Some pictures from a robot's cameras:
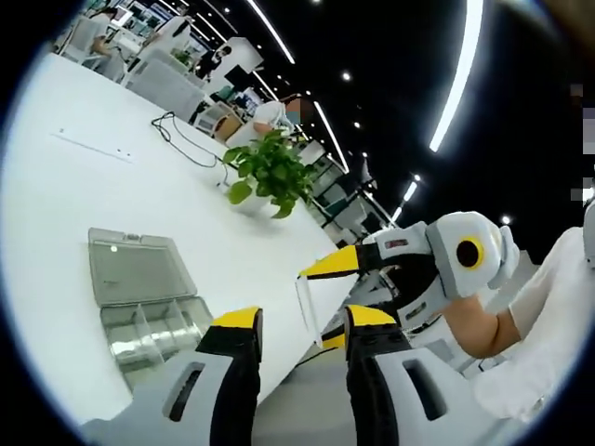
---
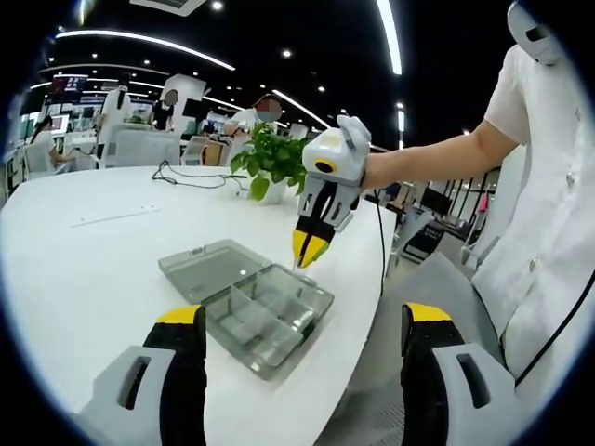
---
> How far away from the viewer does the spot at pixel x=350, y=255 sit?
approx. 0.553 meters
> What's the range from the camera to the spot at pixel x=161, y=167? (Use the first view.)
approx. 0.435 meters
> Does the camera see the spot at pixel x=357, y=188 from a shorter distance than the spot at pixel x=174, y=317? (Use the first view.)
no
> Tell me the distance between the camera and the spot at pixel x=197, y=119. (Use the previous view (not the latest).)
approx. 2.168 meters
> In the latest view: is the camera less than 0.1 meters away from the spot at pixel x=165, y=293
no
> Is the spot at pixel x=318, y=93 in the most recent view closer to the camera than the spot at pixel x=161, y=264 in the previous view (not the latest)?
no
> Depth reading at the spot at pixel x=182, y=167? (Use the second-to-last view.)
approx. 0.541 meters
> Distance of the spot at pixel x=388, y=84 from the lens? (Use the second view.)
approx. 2.845 meters
